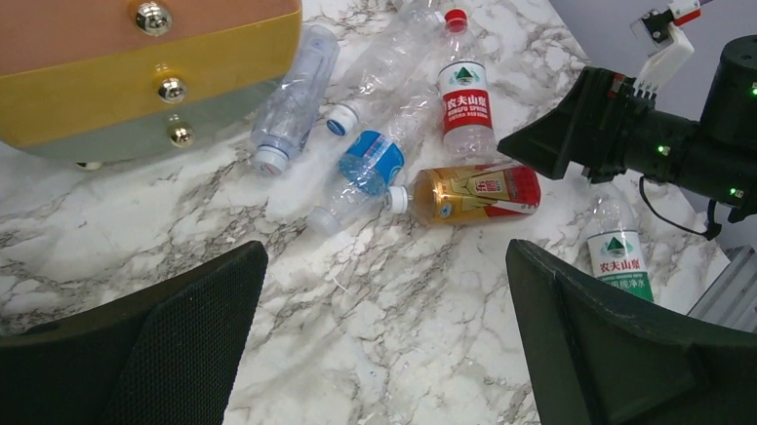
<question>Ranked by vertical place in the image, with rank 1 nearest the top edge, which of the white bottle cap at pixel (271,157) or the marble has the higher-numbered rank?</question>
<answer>the marble</answer>
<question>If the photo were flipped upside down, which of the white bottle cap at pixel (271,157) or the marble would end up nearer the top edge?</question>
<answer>the marble</answer>
